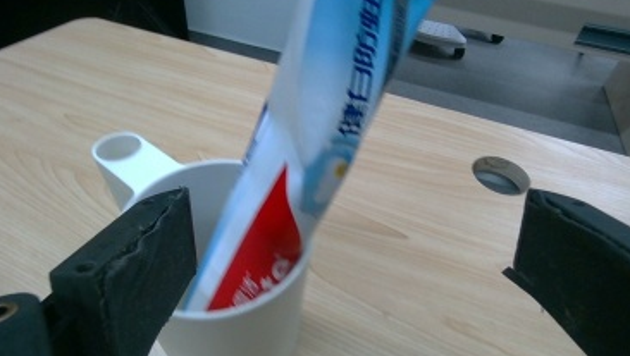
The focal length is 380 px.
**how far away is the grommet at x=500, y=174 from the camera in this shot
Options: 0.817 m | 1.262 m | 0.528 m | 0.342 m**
0.342 m

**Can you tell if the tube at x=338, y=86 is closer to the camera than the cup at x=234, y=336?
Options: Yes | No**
Yes

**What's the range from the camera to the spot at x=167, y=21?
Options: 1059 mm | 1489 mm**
1489 mm

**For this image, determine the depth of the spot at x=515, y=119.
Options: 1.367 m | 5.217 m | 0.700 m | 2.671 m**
1.367 m

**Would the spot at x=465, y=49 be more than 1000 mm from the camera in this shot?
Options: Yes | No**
Yes

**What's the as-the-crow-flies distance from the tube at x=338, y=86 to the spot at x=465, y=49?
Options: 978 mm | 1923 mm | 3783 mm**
1923 mm

